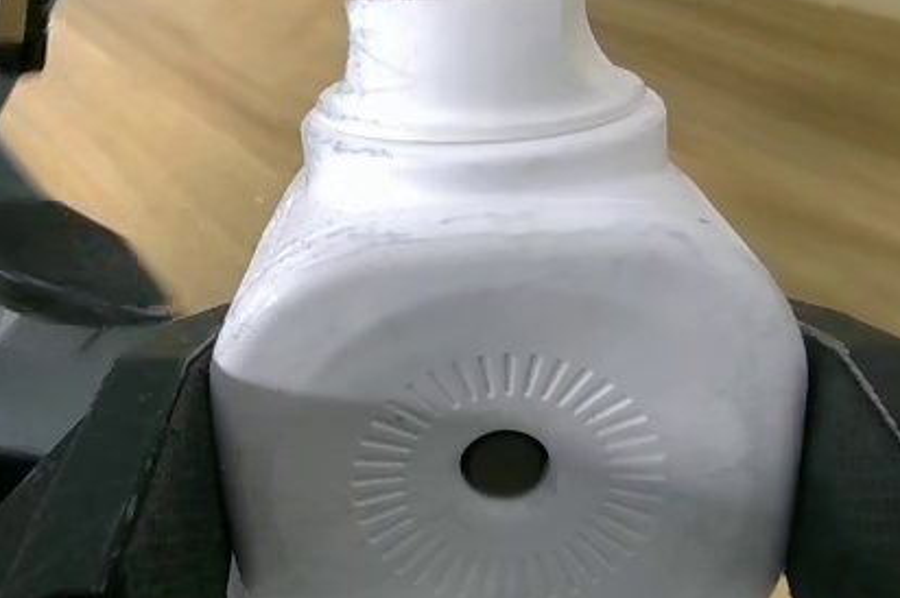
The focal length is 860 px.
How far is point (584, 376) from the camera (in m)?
0.08
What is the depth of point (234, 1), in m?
0.49
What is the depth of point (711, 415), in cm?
7.6
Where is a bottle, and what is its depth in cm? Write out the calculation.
Position in the image: (512, 365)
Edges: (214, 351), (792, 315)
Size in the image = sqrt((792 - 214)^2 + (351 - 315)^2) = 579 px
Real size: about 5.3 cm
Depth = focal length * real size / size in the image = 860 * 5.3 / 579 = 7.9 cm
